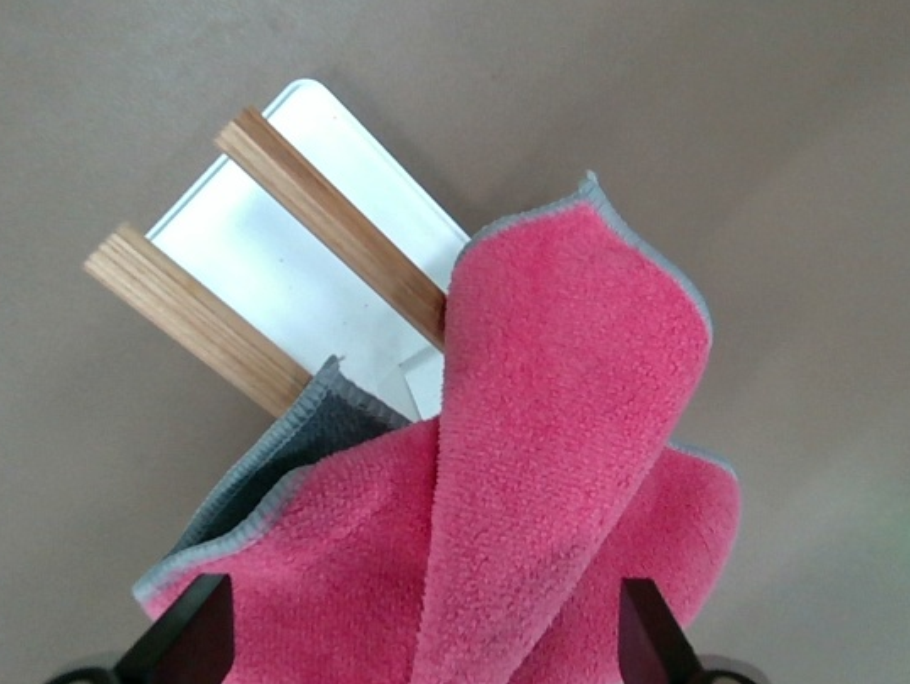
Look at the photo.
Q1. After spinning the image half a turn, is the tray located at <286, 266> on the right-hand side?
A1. Yes.

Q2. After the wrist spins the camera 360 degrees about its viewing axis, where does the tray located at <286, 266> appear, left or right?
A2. Left.

